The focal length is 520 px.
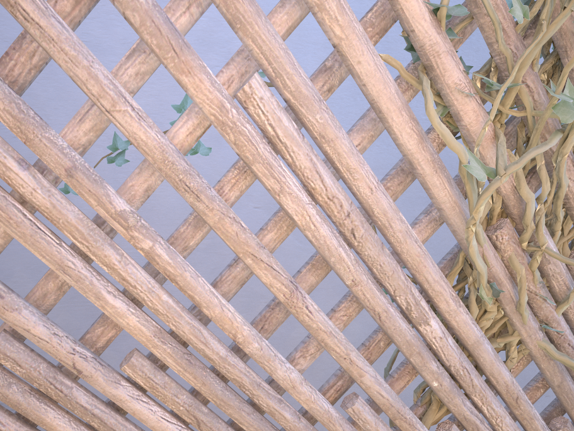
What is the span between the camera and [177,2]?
0.68m

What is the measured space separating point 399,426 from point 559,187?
39 centimetres

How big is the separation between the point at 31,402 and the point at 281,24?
520 mm

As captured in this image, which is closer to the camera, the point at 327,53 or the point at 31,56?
the point at 31,56

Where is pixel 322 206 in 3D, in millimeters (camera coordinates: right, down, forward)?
(44, -9, 697)

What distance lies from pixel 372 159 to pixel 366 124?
1.49 m

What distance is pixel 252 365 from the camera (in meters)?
2.16

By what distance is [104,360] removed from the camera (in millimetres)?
2026

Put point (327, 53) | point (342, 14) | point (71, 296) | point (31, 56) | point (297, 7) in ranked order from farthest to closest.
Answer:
1. point (327, 53)
2. point (71, 296)
3. point (297, 7)
4. point (342, 14)
5. point (31, 56)

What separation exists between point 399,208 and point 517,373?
141 centimetres

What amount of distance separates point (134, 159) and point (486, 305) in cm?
154

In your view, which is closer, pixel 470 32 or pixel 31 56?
pixel 31 56

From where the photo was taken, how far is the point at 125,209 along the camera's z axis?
61 cm

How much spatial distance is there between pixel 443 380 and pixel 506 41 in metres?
0.42

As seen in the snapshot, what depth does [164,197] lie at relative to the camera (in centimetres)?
207

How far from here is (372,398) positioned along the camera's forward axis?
0.73 meters

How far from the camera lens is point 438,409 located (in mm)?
802

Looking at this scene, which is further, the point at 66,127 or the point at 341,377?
the point at 341,377

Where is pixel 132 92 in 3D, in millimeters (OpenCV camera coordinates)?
(-172, -125, 671)

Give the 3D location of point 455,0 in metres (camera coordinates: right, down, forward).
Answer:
(0.59, -0.69, 2.28)

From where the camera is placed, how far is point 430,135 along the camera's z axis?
799 mm

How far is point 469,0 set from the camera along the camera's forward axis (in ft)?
2.46

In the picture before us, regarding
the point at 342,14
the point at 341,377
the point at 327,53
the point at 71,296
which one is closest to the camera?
the point at 342,14
